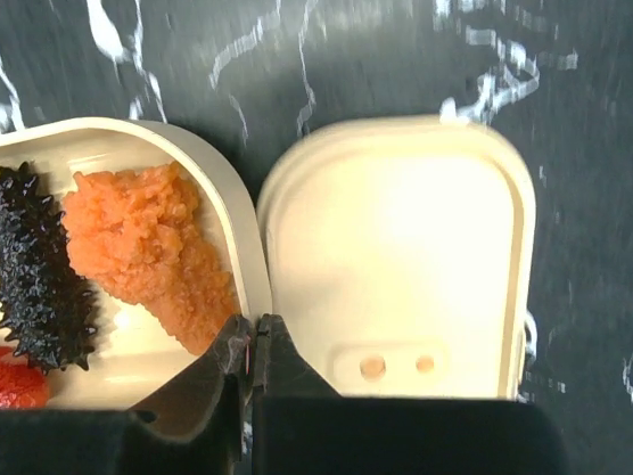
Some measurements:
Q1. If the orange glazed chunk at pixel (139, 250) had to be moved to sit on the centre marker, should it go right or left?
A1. Right

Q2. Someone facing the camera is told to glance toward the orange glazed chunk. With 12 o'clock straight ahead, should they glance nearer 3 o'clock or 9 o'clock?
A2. 3 o'clock

